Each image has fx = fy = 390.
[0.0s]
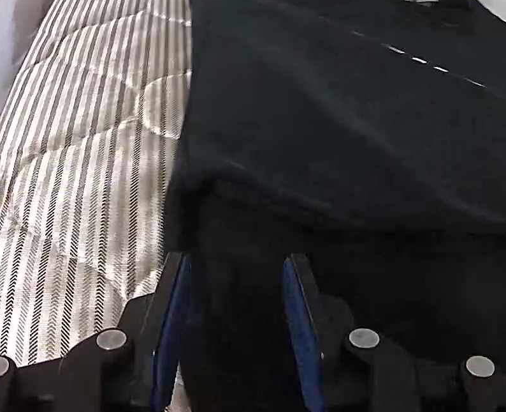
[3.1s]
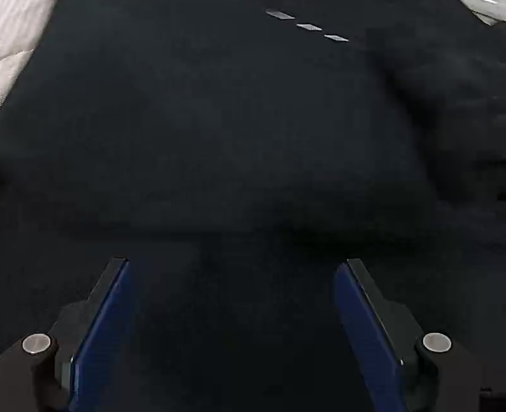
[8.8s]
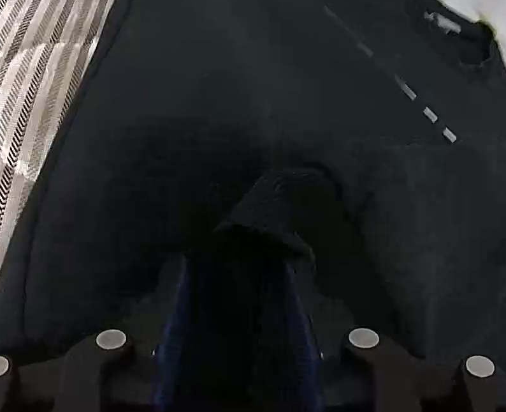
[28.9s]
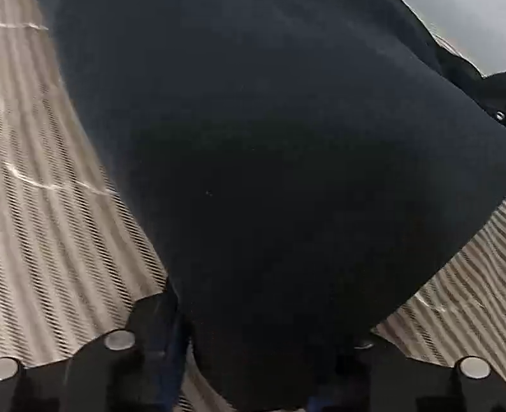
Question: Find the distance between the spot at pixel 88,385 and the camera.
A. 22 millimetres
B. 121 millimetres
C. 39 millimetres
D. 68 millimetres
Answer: D. 68 millimetres

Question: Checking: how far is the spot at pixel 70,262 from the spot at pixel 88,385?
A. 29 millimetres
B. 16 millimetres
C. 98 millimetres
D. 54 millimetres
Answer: C. 98 millimetres

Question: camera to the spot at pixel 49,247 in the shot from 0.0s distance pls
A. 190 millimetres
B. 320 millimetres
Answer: A. 190 millimetres

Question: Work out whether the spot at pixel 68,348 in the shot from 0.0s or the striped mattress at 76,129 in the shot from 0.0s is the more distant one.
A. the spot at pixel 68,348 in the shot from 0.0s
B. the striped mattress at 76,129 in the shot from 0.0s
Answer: B. the striped mattress at 76,129 in the shot from 0.0s

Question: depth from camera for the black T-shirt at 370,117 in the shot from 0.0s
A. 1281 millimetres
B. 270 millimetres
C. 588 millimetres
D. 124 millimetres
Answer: B. 270 millimetres

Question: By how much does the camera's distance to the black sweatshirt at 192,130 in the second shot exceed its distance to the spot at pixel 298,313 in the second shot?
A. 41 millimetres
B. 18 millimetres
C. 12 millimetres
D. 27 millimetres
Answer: A. 41 millimetres

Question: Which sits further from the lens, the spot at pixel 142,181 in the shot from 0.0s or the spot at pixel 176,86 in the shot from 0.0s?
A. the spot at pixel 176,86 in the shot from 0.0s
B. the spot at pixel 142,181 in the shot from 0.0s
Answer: A. the spot at pixel 176,86 in the shot from 0.0s

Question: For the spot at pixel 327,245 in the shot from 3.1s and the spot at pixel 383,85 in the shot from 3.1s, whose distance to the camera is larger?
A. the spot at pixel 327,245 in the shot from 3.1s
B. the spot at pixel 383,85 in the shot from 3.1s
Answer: B. the spot at pixel 383,85 in the shot from 3.1s

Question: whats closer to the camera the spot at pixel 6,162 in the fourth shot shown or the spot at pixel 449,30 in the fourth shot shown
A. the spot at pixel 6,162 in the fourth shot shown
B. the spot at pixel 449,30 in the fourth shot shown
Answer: A. the spot at pixel 6,162 in the fourth shot shown

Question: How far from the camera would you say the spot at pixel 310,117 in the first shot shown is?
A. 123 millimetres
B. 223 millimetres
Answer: B. 223 millimetres

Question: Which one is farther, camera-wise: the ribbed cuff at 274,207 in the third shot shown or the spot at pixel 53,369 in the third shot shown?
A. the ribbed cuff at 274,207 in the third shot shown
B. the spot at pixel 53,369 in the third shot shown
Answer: A. the ribbed cuff at 274,207 in the third shot shown

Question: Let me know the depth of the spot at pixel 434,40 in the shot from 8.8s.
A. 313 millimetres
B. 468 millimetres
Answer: A. 313 millimetres

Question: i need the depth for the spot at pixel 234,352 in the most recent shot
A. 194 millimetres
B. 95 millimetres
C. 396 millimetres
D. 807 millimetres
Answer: B. 95 millimetres

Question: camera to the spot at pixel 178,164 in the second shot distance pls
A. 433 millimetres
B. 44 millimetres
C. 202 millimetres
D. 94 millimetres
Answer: C. 202 millimetres

